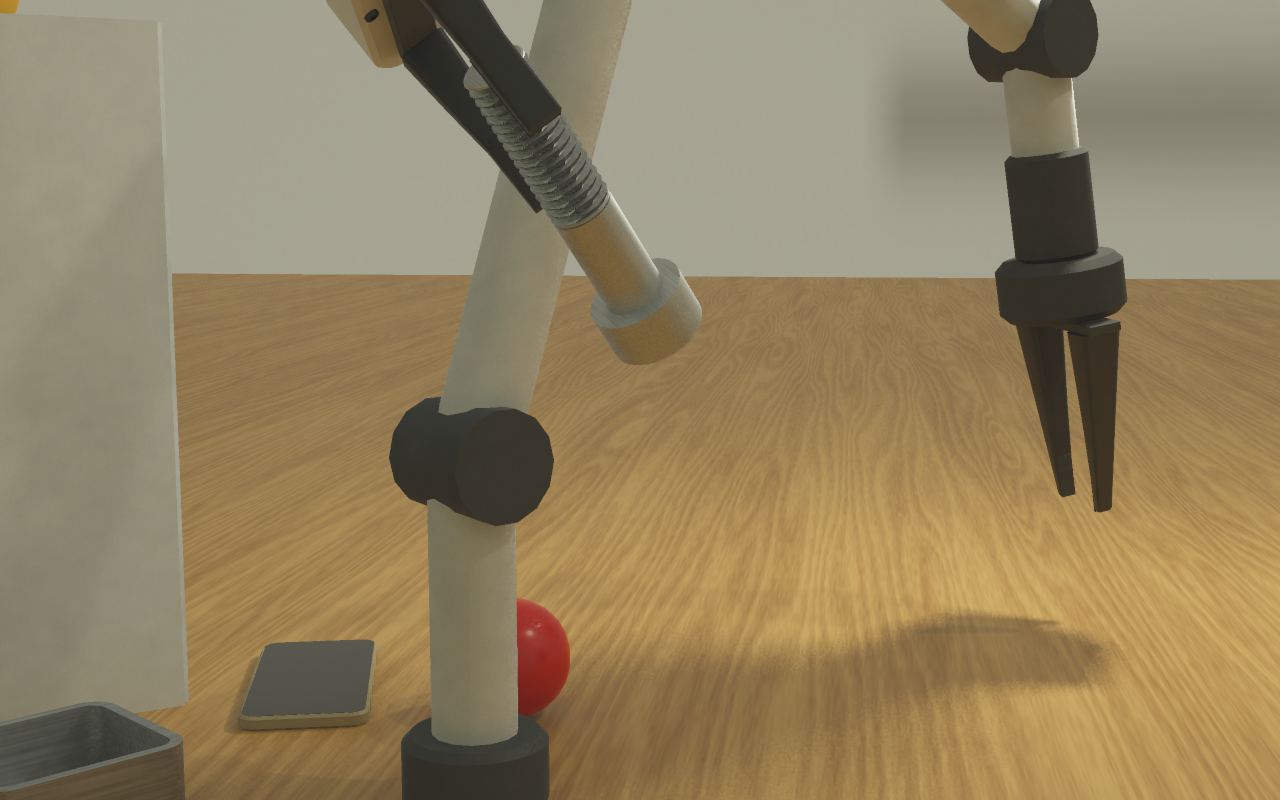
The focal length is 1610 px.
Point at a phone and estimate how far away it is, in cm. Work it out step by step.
Position in the image: (310, 686)
Opposite edges: (248, 687), (373, 682)
Apparent size = √((373 - 248)² + (687 - 682)²) = 125 px
Actual size ≈ 6.9 cm
Depth = focal length · actual size / apparent size = 1610 · 6.9 / 125 = 88.9 cm
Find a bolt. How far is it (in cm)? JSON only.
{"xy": [597, 236], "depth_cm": 47.3}
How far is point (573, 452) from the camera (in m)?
1.75
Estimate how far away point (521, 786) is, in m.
0.73
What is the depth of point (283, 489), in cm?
153.8
